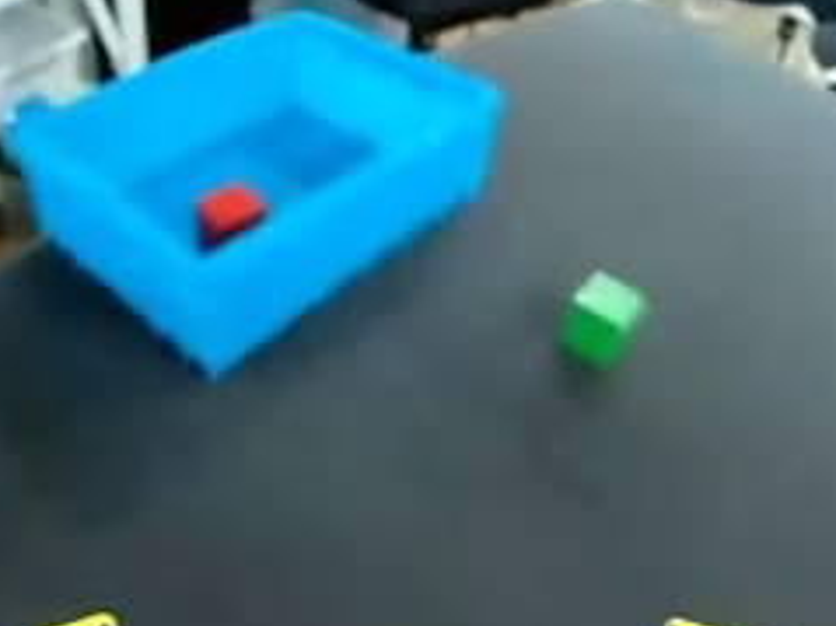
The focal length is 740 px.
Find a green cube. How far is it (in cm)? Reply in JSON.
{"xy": [610, 309], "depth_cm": 35.7}
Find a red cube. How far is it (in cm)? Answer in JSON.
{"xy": [229, 211], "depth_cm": 37.4}
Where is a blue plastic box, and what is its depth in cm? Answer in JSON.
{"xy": [267, 99], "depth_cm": 48.0}
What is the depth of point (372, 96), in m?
0.462
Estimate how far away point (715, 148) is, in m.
0.553
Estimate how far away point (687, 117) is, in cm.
58.6
